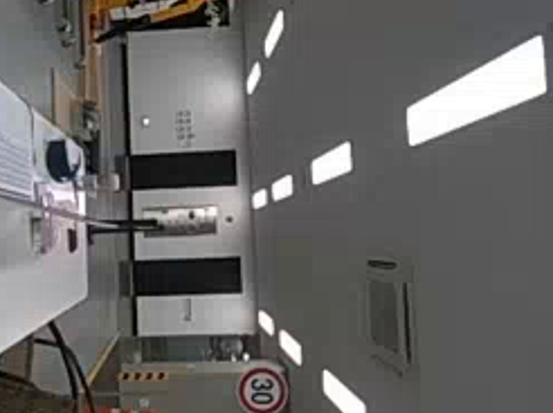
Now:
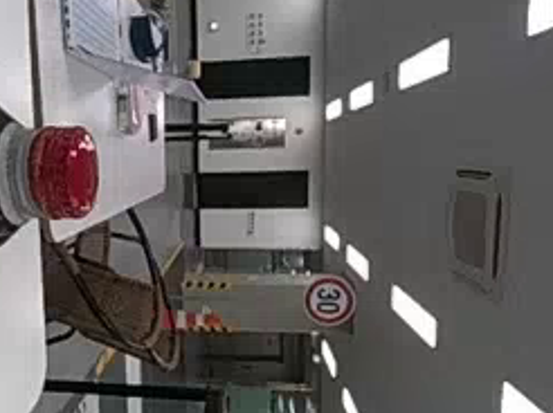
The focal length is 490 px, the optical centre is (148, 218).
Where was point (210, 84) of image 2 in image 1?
[143, 175]
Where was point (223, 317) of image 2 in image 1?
[161, 410]
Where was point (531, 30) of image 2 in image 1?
[412, 140]
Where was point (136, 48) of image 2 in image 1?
[52, 170]
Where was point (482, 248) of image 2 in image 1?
[396, 333]
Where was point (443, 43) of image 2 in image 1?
[346, 147]
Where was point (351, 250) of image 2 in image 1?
[284, 335]
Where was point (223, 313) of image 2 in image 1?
[161, 406]
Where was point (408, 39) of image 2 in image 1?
[317, 140]
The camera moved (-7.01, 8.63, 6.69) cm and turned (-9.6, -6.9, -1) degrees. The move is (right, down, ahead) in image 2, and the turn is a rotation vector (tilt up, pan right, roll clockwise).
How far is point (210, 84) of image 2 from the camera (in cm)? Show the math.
Same point in image 1: (143, 175)
Lens distortion: small
With the camera's turn undone = (143, 175) rotated by (9.6, 6.9, 1) degrees = (205, 90)
Shift in y = 90 − 84 = 6 px, too small to triangulate
Depth ≈ 787.4 cm
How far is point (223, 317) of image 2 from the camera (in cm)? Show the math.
Same point in image 1: (161, 410)
Lens distortion: small
With the camera's turn undone = (161, 410) rotated by (9.6, 6.9, 1) degrees = (216, 322)
Shift in x = 216 − 223 = -7 px, too small to triangulate
Depth ≈ 521.0 cm
